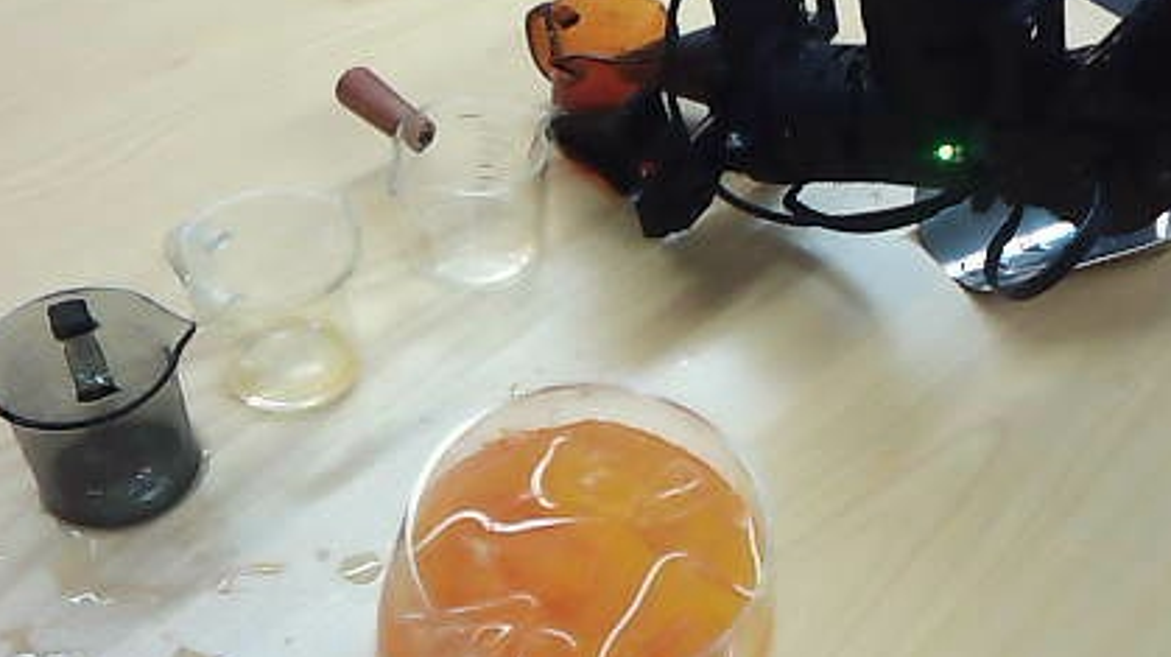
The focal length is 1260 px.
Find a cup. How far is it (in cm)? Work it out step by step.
Pixel: (264, 261)
Edges: (264, 191), (264, 409)
Size in pixels = 409 - 191 = 218 px
Actual size ≈ 8.1 cm
Distance from the camera = focal length × actual size / size in pixels = 1260 × 8.1 / 218 = 46.8 cm
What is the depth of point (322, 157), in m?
0.567
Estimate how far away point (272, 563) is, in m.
0.431
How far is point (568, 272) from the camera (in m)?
0.543
